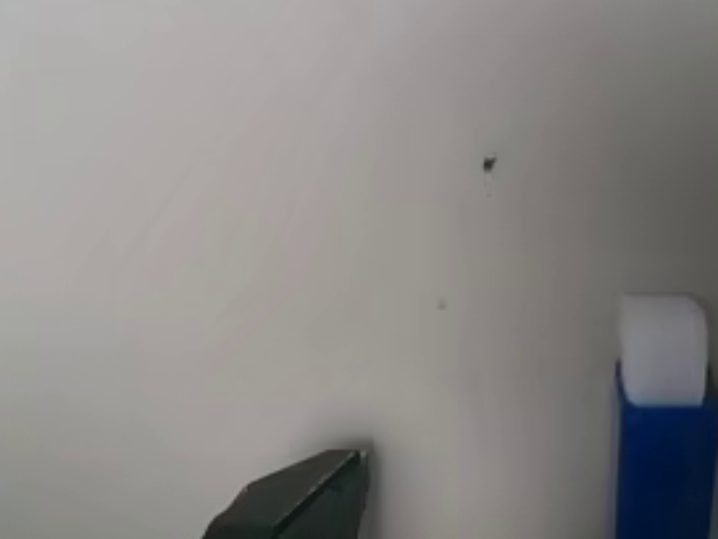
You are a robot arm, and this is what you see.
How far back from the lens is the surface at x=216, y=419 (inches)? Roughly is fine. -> 5 in
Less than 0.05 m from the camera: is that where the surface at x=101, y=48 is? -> no
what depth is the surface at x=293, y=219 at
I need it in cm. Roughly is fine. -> 11 cm
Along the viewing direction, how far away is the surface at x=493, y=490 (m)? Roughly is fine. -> 0.12 m
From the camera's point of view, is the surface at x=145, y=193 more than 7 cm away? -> yes
